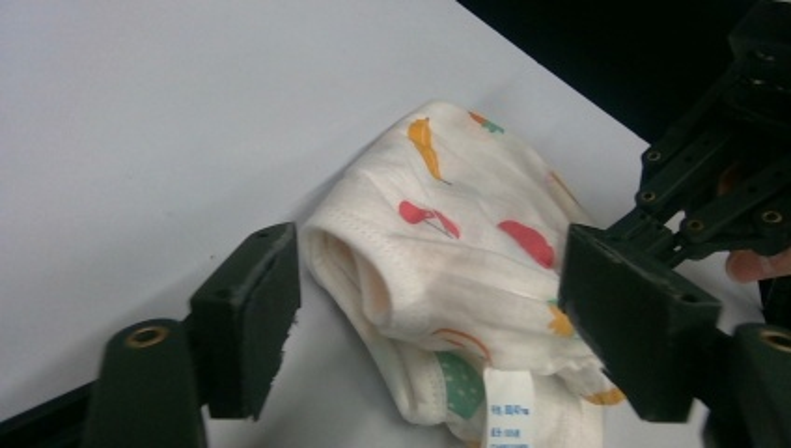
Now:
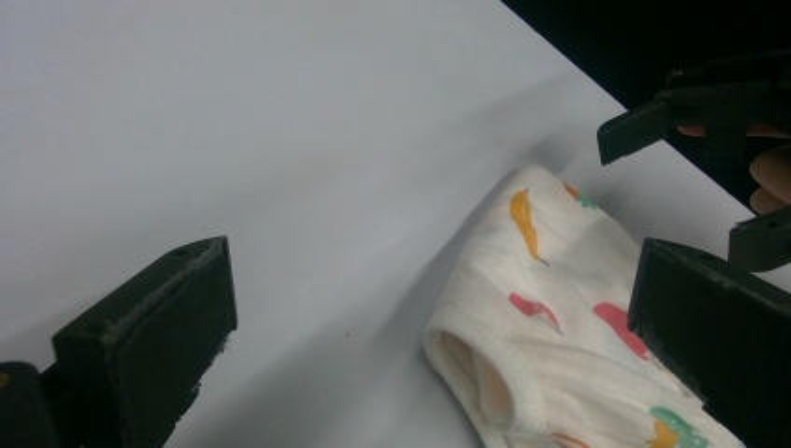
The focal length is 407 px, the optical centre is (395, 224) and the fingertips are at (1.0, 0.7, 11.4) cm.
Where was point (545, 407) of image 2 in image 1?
[427, 300]
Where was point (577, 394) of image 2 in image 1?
[465, 287]
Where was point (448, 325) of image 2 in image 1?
[322, 223]
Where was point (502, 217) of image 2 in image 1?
[399, 137]
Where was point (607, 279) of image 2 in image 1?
[514, 200]
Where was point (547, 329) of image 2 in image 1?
[436, 229]
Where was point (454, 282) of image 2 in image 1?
[338, 187]
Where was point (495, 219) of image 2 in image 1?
[390, 138]
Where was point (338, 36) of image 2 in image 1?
out of view
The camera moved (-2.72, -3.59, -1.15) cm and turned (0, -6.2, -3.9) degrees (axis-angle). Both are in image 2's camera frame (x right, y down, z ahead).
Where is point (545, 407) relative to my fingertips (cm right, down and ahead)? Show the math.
In image 1: (427, 300)
Lens distortion: small
With the camera's turn undone = (427, 300) rotated by (0, 6.2, 3.9) degrees = (466, 305)
Shift in y = 305 - 407 = -102 px
Pixels from centre = 305 - 224 = 81 px
Depth = (focal length * move down - pixels from centre * move ahead) / shift = (407 * (-3.59) - 81 * (-1.15)) / (-102) = (-1461.13 - (-93.15)) / (-102) = -1367.98 / (-102) = 13.4 cm
Right of the camera = (x - centre x) * depth / focal length = (545 - 395) * 13.4 / 407 = 4.9 cm
Down from the camera = (y - centre y) * depth / focal length = (407 - 224) * 13.4 / 407 = 6.0 cm
Offset = (right, down, depth) - fingertips = (4.9, 6.0, 13.4) - (1.0, 0.7, 11.4) = (3.9, 5.3, 2.0) cm
Between the fingers? no
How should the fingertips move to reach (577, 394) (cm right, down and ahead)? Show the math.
In image 1: (465, 287)
Lens distortion: small
With the camera's turn undone = (465, 287) rotated by (0, 6.2, 3.9) degrees = (507, 295)
Shift in y = 295 - 394 = -99 px
Pixels from centre = 295 - 224 = 71 px
Depth = (focal length * move down - pixels from centre * move ahead) / shift = (407 * (-3.59) - 71 * (-1.15)) / (-99) = (-1461.13 - (-81.65)) / (-99) = -1379.48 / (-99) = 13.9 cm
Right of the camera = (x - centre x) * depth / focal length = (577 - 395) * 13.9 / 407 = 6.2 cm
Down from the camera = (y - centre y) * depth / focal length = (394 - 224) * 13.9 / 407 = 5.8 cm
Offset = (right, down, depth) - fingertips = (6.2, 5.8, 13.9) - (1.0, 0.7, 11.4) = (5.2, 5.1, 2.5) cm
Between the fingers? no
